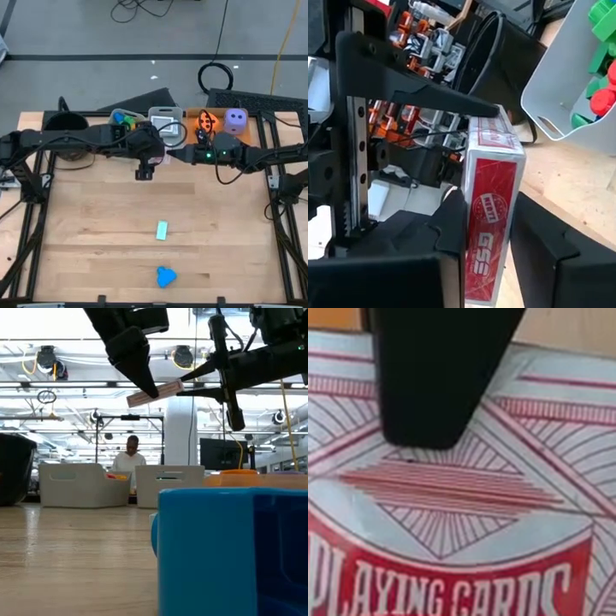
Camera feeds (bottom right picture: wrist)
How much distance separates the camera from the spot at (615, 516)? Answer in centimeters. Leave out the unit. 9.6
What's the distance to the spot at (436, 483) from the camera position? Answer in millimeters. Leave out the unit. 94
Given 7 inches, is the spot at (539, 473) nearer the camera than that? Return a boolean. True
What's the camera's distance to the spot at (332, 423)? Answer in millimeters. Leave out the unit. 93
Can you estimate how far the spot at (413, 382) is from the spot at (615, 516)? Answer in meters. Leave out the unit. 0.035
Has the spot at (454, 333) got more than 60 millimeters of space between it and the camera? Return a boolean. True
